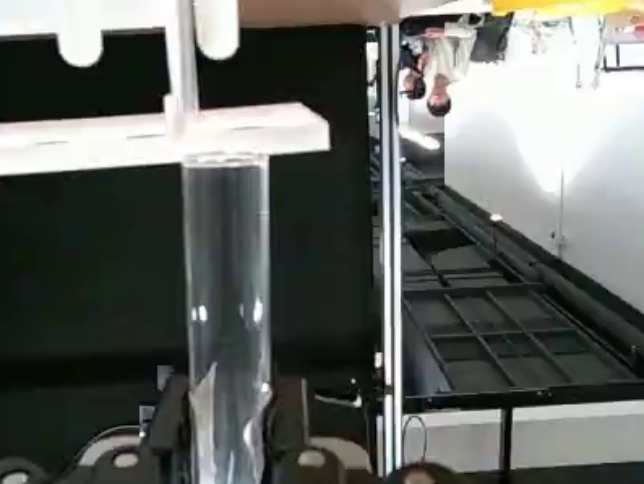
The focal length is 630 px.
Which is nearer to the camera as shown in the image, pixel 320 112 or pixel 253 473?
pixel 253 473

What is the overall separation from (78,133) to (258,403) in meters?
0.078

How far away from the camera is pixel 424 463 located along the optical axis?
0.112m

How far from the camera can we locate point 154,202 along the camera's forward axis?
1.412m

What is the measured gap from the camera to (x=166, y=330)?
1.503 meters

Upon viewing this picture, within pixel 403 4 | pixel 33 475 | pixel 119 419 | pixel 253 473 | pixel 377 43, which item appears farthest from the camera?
pixel 119 419

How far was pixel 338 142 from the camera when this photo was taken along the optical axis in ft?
4.665

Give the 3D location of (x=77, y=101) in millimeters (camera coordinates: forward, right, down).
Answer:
(1327, -537, -308)

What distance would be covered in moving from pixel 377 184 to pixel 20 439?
1.088m

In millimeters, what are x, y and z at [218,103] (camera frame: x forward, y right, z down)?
(1370, -231, -309)

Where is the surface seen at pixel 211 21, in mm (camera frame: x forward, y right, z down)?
(157, -28, -56)

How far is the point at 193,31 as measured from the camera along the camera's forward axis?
0.524 feet

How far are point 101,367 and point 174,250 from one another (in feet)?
1.150

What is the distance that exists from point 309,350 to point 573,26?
919 millimetres

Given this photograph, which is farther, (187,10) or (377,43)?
(377,43)

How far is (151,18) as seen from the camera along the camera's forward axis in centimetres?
16.3

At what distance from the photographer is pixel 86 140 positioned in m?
0.142

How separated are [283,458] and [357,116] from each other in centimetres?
133.7

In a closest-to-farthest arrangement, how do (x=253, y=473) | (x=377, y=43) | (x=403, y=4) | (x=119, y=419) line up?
(x=253, y=473) < (x=403, y=4) < (x=377, y=43) < (x=119, y=419)

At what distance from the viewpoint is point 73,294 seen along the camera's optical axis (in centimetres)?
145.1

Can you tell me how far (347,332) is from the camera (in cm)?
154.6

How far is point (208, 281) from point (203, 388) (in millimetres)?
24

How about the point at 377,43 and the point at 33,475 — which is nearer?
the point at 33,475
